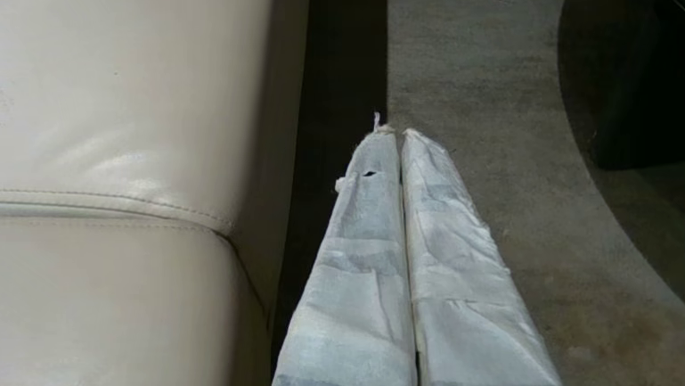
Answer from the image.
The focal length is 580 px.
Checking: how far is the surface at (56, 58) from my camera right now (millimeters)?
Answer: The depth is 356 millimeters.
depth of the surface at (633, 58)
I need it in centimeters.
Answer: Estimated at 66.6 centimeters.
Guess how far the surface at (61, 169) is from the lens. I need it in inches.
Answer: Approximately 12.7 inches.
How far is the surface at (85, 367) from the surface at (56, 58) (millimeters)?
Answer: ~194 millimeters
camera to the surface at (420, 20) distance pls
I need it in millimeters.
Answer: 935 millimeters from the camera.
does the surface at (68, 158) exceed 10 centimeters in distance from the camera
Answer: yep
